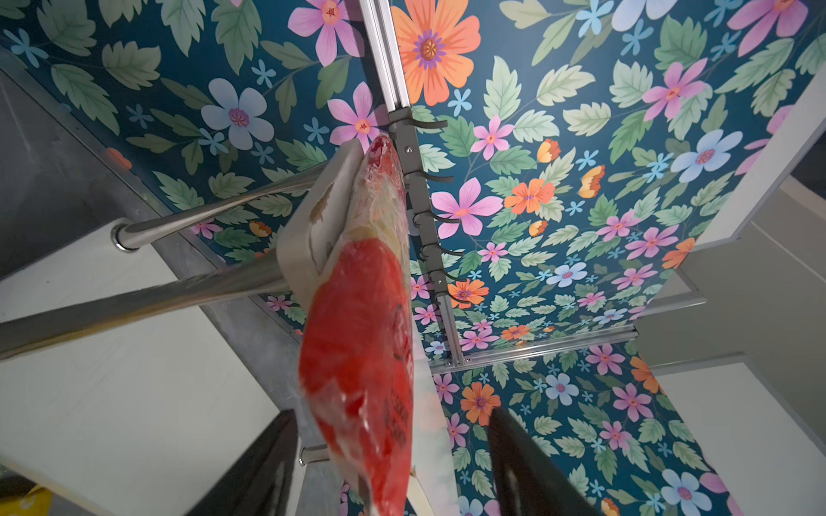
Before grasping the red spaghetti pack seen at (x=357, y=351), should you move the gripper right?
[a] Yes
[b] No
[b] No
